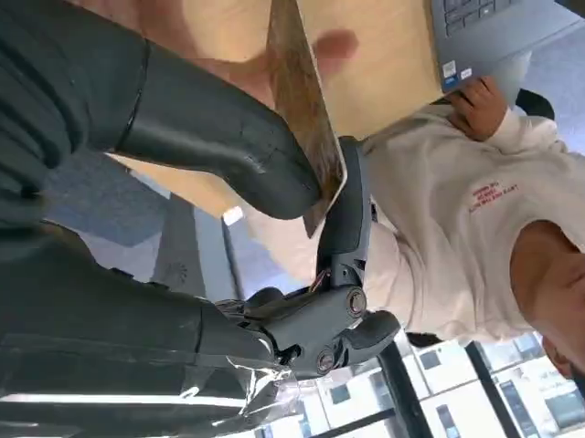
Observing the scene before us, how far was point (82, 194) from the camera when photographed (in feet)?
5.770

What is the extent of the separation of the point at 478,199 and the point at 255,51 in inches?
15.85

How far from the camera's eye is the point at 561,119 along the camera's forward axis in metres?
2.342

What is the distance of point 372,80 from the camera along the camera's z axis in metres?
0.525

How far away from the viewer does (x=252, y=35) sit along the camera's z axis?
0.421m

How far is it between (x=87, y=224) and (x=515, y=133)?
6.163 feet

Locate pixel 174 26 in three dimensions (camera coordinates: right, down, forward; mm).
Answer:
(-113, -186, 389)

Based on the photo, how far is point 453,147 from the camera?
0.664 meters

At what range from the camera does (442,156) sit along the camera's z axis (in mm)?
662

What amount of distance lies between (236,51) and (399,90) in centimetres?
24.6

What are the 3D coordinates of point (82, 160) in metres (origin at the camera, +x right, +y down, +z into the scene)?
(-0.803, -0.227, 1.587)

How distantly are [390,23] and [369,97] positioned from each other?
115mm

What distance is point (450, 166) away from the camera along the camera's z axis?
654 millimetres

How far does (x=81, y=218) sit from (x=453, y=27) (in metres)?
1.857

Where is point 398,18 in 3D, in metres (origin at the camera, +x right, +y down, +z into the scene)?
(0.124, -0.233, 0.449)

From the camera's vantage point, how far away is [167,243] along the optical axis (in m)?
1.489

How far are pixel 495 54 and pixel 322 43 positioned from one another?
25.7 cm

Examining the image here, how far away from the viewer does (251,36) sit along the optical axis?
42.3 centimetres
